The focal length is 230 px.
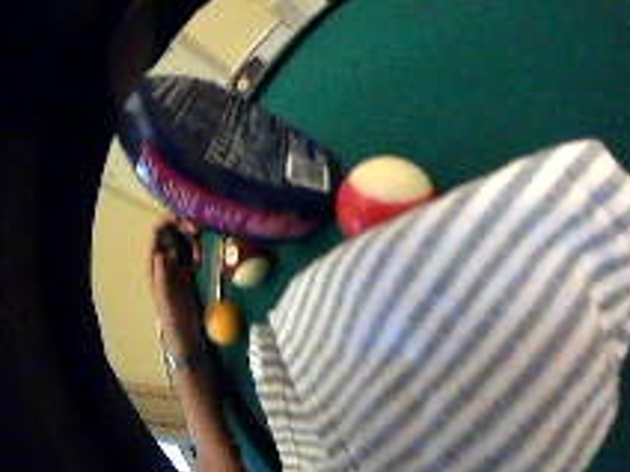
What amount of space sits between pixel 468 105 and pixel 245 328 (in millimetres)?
358

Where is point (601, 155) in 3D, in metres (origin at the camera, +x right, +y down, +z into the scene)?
(0.082, -0.025, 0.026)

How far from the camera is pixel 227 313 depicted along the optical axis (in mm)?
299

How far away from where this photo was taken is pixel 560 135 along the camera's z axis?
0.070 metres

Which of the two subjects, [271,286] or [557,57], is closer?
[557,57]

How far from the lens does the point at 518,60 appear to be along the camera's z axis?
98 millimetres

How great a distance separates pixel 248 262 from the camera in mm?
248

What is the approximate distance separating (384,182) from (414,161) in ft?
0.193

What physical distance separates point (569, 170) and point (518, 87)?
13.3 cm

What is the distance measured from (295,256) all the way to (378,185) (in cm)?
14.2

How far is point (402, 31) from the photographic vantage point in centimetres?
24.4

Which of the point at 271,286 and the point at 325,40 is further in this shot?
the point at 325,40

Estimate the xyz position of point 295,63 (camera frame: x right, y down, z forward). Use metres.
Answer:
(-0.110, -0.506, 0.601)

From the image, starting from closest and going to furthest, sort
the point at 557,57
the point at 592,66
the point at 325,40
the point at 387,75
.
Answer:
the point at 592,66
the point at 557,57
the point at 387,75
the point at 325,40

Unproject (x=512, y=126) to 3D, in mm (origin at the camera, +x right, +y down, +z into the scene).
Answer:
(123, -76, 97)

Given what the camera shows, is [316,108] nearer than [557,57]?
No

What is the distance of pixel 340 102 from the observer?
0.910 ft

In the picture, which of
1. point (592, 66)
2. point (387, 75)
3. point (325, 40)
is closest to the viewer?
point (592, 66)

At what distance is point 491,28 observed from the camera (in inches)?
4.95

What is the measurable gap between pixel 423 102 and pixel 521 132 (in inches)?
3.89

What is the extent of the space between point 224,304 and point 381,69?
1.193 feet

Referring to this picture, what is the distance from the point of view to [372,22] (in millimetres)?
345

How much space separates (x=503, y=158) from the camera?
0.098 metres
